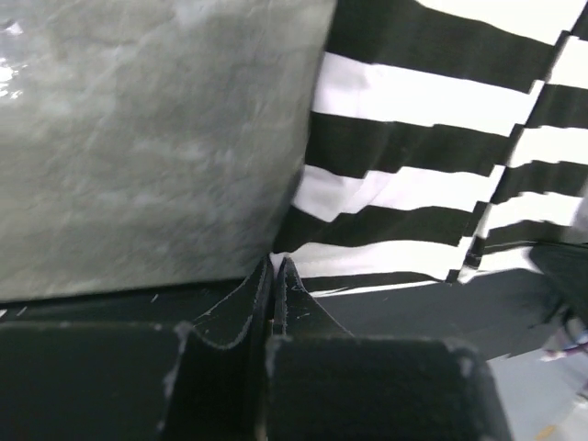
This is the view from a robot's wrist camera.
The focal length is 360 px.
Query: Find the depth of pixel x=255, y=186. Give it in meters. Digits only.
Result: 0.131
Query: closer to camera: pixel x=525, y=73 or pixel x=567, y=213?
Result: pixel x=525, y=73
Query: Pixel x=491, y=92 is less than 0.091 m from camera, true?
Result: Nope
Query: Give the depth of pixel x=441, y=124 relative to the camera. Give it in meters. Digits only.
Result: 0.151
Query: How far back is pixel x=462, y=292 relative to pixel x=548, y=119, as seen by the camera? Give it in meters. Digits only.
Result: 0.061
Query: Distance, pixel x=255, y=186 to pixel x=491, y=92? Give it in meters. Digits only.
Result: 0.110
